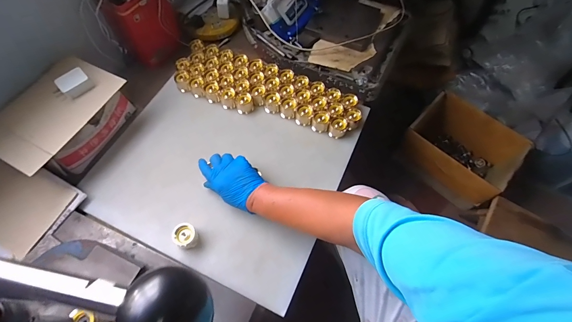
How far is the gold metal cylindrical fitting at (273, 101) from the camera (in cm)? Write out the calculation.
Opposite edges: (272, 91), (272, 113)
True size ≈ 5.4 cm
Size in pixels = 113 − 91 = 22 px
Focal length ≈ 290 px
Distance = focal length × true size / size in pixels = 290 × 5.4 / 22 = 71.2 cm
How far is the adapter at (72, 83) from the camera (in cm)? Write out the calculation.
Opposite edges: (60, 91), (87, 75)
True size ≈ 6.3 cm
Size in pixels = √((87 − 60)² + (91 − 75)²) = 31 px
Distance = focal length × true size / size in pixels = 290 × 6.3 / 31 = 58.9 cm
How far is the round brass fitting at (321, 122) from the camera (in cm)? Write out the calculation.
Opposite edges: (320, 110), (320, 133)
True size ≈ 5.3 cm
Size in pixels = 133 − 110 = 23 px
Distance = focal length × true size / size in pixels = 290 × 5.3 / 23 = 66.8 cm
